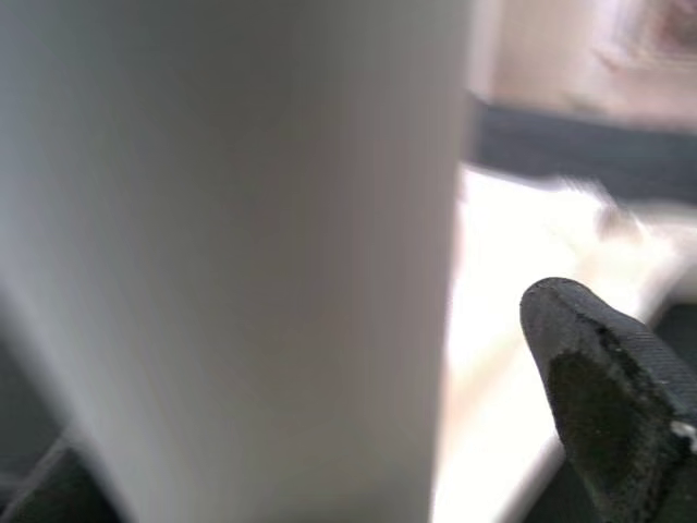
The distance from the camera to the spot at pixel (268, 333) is 6.6 centimetres.
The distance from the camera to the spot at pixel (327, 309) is 6.9 centimetres.
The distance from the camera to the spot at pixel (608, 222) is 34.4 centimetres.
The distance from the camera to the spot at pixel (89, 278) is 6.5 centimetres.
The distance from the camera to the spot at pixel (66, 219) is 6.0 centimetres.
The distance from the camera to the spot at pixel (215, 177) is 5.0 centimetres.
